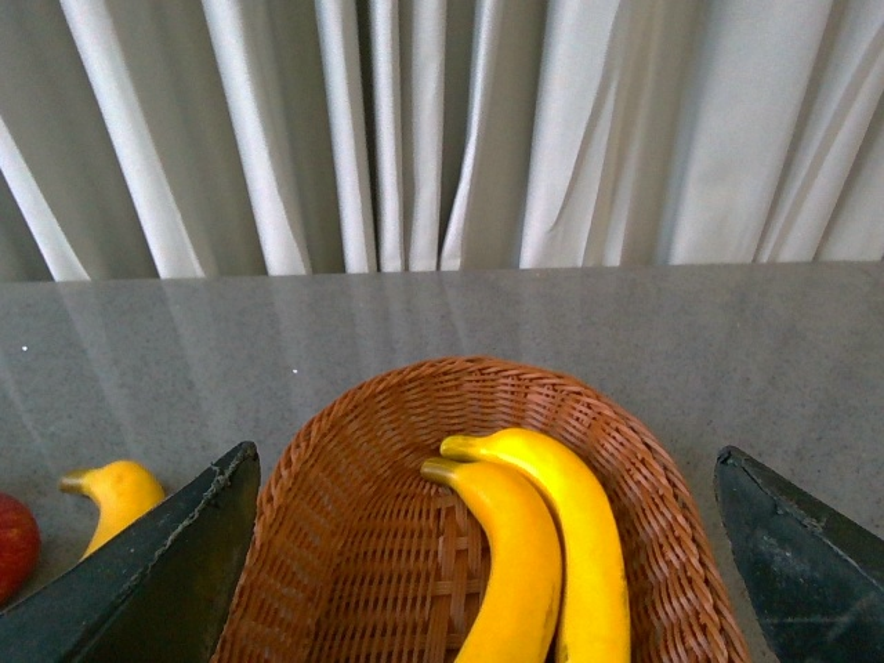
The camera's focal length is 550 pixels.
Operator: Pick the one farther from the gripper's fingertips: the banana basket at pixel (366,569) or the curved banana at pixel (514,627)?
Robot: banana basket
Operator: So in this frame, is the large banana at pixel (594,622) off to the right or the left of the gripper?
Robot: right
